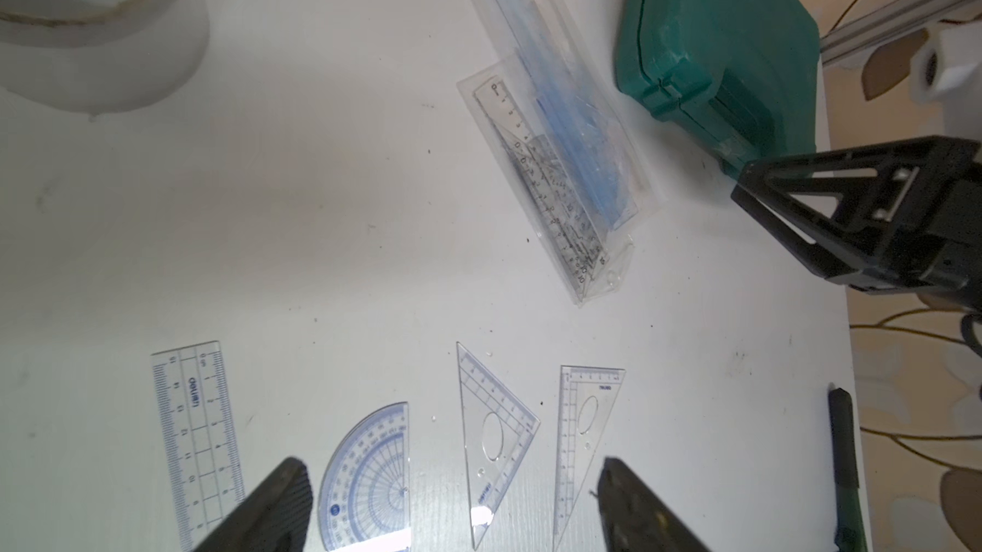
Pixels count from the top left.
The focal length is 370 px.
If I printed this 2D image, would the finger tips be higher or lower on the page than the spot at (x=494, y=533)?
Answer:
Higher
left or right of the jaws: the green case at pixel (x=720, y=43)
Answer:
Right
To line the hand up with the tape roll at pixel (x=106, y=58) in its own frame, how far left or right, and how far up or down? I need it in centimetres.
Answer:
Left 13.0 centimetres, then up 9.2 centimetres
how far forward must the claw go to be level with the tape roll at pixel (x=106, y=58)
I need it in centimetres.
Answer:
Approximately 9.4 centimetres
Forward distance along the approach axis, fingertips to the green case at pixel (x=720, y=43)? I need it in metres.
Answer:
Approximately 0.290 metres
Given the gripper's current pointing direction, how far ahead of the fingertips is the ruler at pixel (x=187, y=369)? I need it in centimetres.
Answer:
Approximately 7.1 centimetres
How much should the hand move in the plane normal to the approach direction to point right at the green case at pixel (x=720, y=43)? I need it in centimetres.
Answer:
Right 22.2 centimetres, then up 10.8 centimetres
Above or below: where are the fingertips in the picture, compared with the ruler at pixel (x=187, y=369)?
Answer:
Below
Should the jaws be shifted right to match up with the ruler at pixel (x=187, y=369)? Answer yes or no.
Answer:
No
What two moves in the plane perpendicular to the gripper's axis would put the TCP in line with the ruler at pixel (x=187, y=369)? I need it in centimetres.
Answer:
Left 12.4 centimetres, then down 2.8 centimetres
